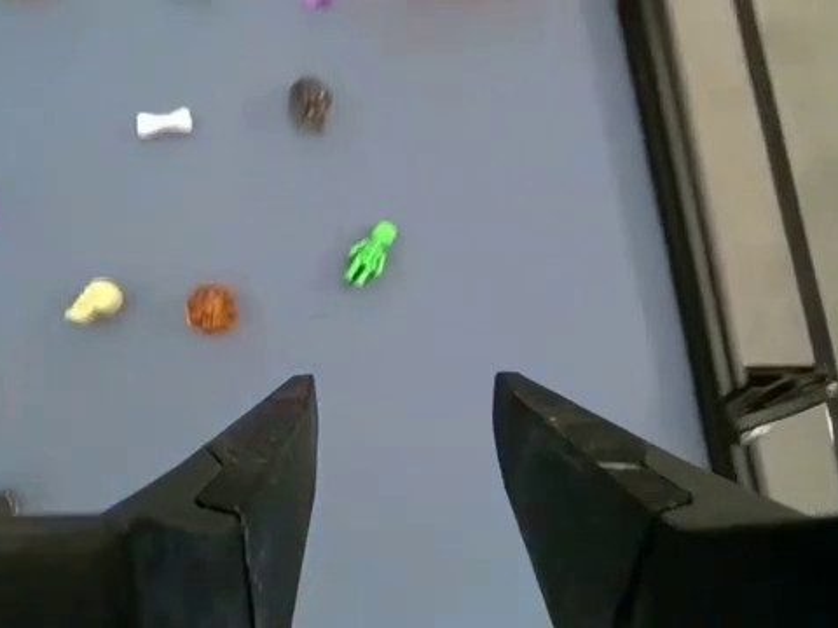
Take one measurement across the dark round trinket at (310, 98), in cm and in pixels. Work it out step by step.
True size ≈ 2.4 cm
Edge pixels: (310, 77), (310, 129)
Size in pixels = 129 − 77 = 52 px
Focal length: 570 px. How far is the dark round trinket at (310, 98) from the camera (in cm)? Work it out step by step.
Distance from the camera = focal length × true size / size in pixels = 570 × 2.4 / 52 = 26.3 cm
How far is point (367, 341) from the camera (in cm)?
28.5
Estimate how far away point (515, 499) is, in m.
0.094
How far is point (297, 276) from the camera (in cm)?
27.8
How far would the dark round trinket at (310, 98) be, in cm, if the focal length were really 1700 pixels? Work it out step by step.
Distance from the camera = focal length × true size / size in pixels = 1700 × 2.4 / 52 = 78.5 cm
